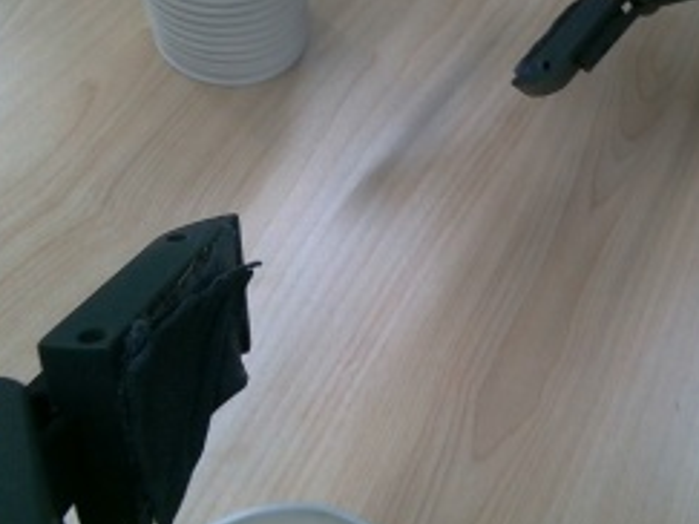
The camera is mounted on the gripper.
Pixel (274,427) or pixel (47,90): which one is nearer the camera?
(A) pixel (274,427)
(B) pixel (47,90)

A

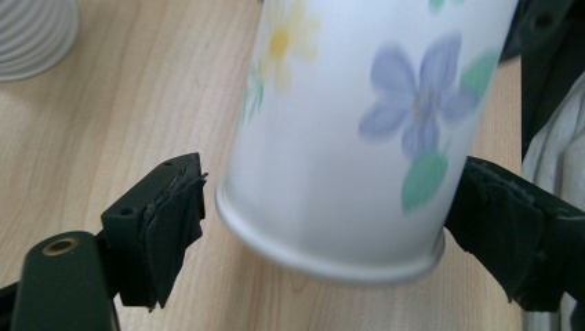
Pixel (157,313) or pixel (181,62): which one is nearer the camera?
(A) pixel (157,313)
(B) pixel (181,62)

A

